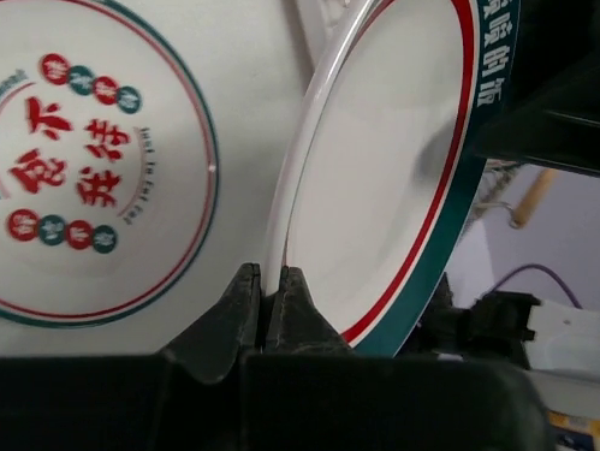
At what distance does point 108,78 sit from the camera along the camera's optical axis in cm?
30.5

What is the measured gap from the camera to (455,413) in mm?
32

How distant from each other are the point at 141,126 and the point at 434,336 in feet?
1.440

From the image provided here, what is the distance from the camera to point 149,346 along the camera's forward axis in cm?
32.6

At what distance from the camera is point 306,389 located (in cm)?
3.4

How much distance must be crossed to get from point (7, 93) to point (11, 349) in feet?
0.471

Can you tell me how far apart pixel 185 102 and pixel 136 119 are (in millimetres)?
46

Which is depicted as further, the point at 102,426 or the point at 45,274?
the point at 45,274

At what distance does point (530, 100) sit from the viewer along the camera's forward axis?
200 mm

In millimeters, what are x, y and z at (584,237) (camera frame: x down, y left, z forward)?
(19, -452, 751)

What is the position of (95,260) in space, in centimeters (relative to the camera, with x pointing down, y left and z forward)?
(2.2, 13.0, 29.7)

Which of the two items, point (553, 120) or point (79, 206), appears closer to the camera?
point (553, 120)

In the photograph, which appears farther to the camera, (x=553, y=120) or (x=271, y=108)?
(x=271, y=108)

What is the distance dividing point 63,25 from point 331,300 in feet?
0.771

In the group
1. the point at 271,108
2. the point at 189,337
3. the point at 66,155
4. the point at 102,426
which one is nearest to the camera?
the point at 102,426

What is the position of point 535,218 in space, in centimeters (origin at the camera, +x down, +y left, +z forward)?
(-1.2, -38.9, 78.2)

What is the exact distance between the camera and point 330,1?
477 millimetres

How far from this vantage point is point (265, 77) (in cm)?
42.1

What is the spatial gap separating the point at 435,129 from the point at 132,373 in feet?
0.727

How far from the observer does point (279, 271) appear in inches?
4.81

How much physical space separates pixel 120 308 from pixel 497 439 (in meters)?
0.310

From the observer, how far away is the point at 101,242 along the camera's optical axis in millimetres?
300

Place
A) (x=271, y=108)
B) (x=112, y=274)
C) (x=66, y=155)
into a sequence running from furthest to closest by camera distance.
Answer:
1. (x=271, y=108)
2. (x=112, y=274)
3. (x=66, y=155)
